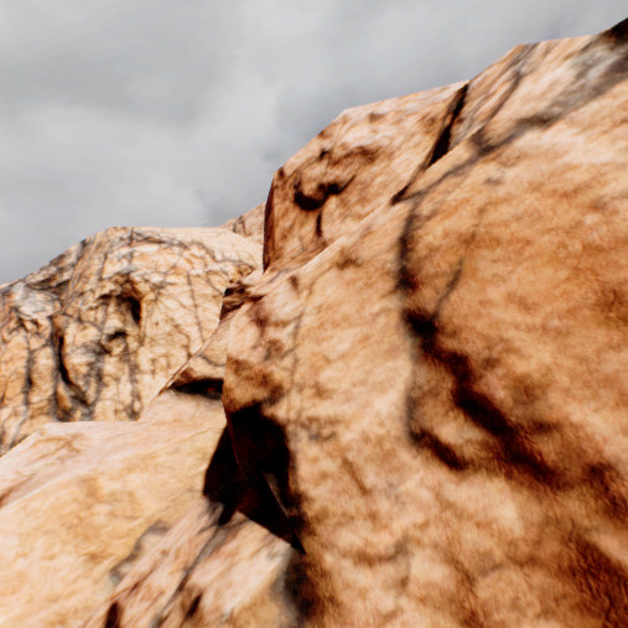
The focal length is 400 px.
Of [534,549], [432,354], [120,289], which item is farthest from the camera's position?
[120,289]

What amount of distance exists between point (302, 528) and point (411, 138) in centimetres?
497

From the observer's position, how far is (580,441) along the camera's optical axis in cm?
237

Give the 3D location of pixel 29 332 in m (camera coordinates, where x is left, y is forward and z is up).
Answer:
(13.56, 18.97, -0.90)

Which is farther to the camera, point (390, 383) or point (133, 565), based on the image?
point (133, 565)

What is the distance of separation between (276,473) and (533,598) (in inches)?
80.6

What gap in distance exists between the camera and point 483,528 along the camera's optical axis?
255 cm

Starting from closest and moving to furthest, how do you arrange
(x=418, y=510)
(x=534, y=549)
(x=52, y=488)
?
(x=534, y=549)
(x=418, y=510)
(x=52, y=488)

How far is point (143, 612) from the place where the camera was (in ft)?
11.8

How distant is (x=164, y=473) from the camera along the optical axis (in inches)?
254

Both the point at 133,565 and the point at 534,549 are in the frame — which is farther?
the point at 133,565

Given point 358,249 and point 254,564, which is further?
point 358,249

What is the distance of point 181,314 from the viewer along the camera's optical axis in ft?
61.4

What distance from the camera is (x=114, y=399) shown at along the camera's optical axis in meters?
17.3

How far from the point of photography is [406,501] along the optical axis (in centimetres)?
285

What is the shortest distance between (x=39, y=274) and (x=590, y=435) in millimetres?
27326

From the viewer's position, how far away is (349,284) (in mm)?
3885

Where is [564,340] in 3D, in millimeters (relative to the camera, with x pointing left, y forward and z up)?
(-1639, 2579, -172)

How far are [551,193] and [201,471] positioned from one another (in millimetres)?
6194

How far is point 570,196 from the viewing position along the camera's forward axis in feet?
9.49

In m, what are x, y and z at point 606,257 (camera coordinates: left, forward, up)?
(-1.88, 2.55, 0.37)

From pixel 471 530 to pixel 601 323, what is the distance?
157 centimetres

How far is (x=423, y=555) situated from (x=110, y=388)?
17897 mm
